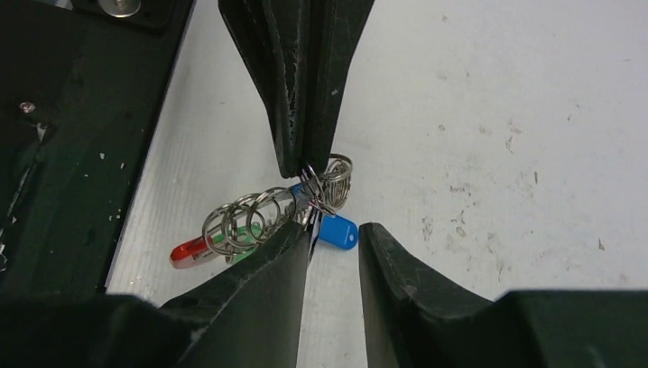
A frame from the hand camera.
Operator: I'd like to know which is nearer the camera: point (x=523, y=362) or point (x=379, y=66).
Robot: Point (x=523, y=362)
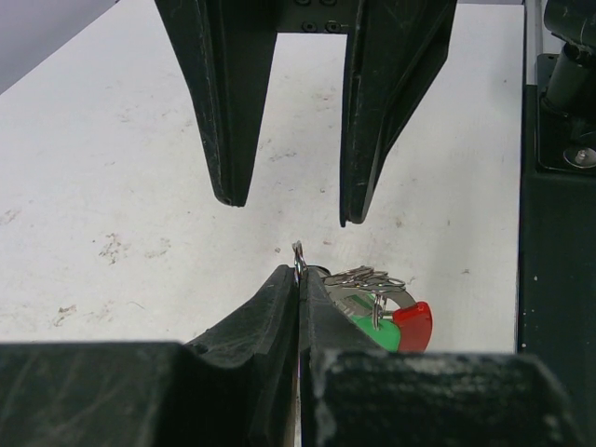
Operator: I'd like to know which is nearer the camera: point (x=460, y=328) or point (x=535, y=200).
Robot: Point (x=460, y=328)
